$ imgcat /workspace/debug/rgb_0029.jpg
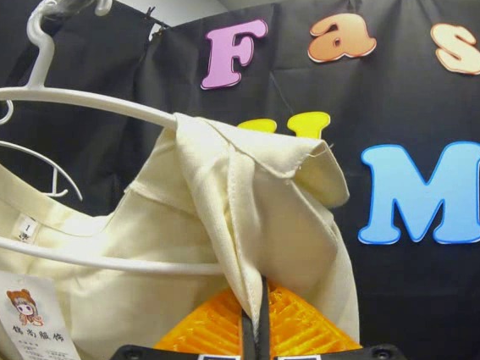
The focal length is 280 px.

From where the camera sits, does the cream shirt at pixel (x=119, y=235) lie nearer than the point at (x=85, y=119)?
Yes
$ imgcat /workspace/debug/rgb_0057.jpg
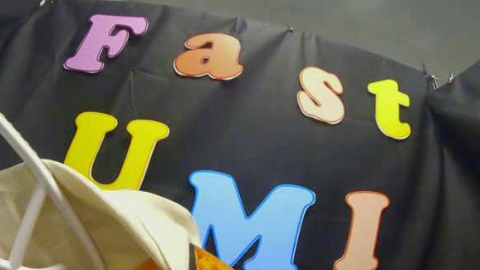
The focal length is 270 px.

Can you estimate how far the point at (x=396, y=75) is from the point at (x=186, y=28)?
89.5 cm
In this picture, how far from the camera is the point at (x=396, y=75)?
98.4 cm
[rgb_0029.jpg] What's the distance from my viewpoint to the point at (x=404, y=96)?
62.1 cm
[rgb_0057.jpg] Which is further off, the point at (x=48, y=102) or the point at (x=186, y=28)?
The point at (x=186, y=28)
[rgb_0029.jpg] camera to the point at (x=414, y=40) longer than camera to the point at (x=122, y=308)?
Yes
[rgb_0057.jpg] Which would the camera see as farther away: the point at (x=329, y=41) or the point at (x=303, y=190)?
The point at (x=329, y=41)
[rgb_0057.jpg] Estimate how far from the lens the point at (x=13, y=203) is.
11.8 cm
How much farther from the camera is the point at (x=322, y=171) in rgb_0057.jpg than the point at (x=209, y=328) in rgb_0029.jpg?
66.0 cm
